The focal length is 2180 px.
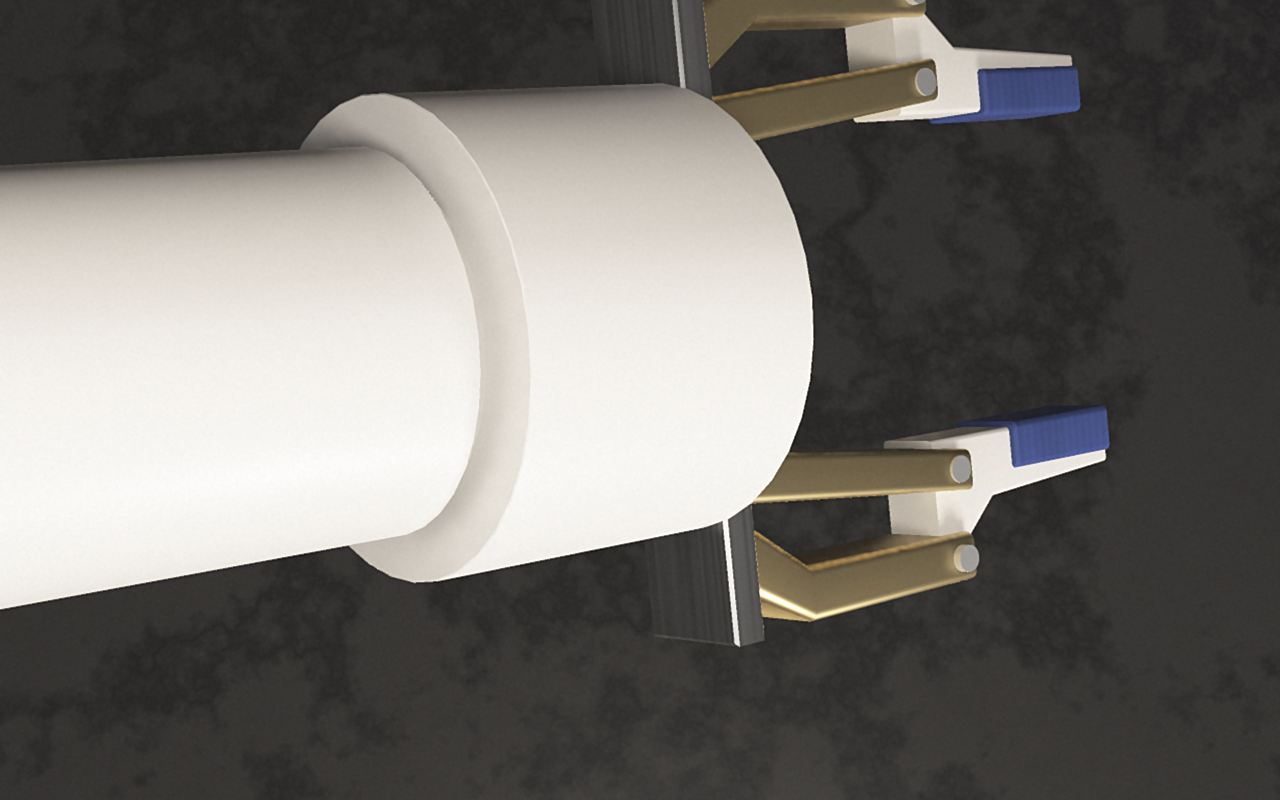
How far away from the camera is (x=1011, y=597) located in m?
1.39

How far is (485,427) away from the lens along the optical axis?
0.29 meters

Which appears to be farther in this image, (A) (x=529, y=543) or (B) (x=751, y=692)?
(B) (x=751, y=692)

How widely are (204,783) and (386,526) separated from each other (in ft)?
3.70

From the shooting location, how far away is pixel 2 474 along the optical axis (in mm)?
243

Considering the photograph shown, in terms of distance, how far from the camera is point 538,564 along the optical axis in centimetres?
140.1

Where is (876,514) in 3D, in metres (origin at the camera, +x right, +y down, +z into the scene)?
(0.153, 0.074, 1.407)

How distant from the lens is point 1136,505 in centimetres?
140.8

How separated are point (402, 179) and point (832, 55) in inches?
48.40

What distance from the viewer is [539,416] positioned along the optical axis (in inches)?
11.02

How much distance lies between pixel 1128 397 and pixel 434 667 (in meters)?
0.48

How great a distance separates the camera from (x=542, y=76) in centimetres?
148.4

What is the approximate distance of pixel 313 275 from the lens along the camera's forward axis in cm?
26.8

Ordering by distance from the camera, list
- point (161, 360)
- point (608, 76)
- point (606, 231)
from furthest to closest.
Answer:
point (608, 76)
point (606, 231)
point (161, 360)

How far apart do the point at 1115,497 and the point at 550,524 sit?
1.16 m

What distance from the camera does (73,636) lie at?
139.1cm

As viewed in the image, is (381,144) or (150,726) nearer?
(381,144)

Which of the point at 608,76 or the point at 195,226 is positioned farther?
the point at 608,76

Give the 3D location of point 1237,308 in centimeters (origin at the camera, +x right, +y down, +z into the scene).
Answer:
(39.5, -6.0, 144.0)

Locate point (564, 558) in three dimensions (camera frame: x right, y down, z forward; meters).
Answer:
(-0.049, 0.102, 1.402)

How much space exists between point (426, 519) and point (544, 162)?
0.05 m

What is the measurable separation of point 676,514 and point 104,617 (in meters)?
1.14

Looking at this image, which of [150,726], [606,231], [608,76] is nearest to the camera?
[606,231]
